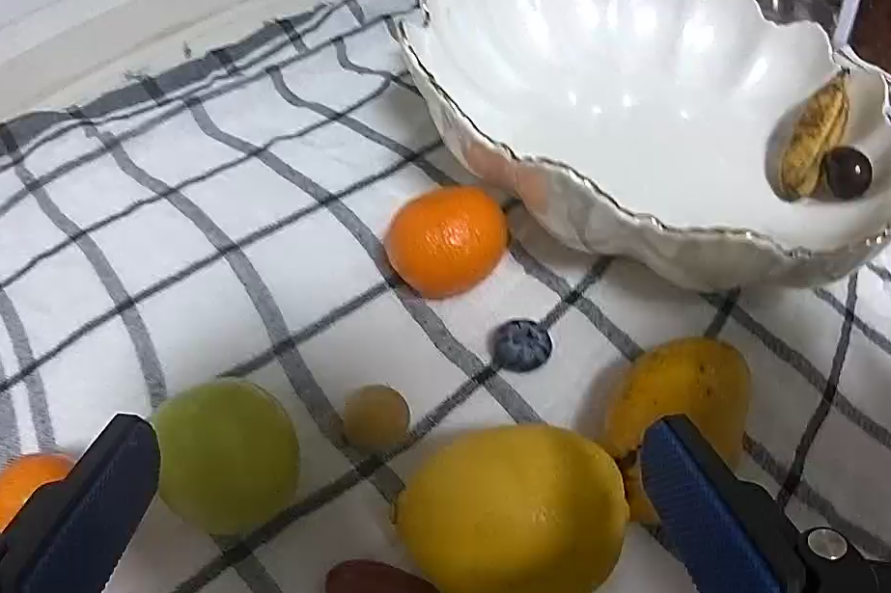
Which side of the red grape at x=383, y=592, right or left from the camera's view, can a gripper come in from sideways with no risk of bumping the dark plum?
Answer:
left
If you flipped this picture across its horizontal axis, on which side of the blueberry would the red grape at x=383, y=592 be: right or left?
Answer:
left
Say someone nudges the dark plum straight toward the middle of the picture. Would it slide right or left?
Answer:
left
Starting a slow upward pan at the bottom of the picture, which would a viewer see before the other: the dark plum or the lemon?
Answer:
the lemon
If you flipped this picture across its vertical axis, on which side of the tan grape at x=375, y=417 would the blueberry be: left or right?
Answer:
left
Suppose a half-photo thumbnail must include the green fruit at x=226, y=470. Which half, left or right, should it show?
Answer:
left
